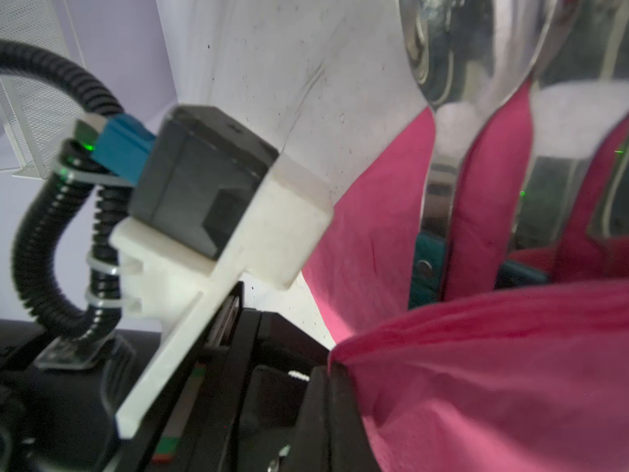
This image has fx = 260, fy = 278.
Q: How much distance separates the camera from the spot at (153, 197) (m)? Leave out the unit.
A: 0.068
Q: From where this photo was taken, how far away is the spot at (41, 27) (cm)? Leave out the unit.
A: 38.1
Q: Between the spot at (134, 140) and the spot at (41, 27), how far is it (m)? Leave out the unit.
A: 0.518
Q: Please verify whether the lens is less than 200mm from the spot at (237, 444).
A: yes
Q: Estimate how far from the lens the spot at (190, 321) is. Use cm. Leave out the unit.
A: 7.7
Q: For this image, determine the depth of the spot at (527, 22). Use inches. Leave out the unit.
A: 2.5
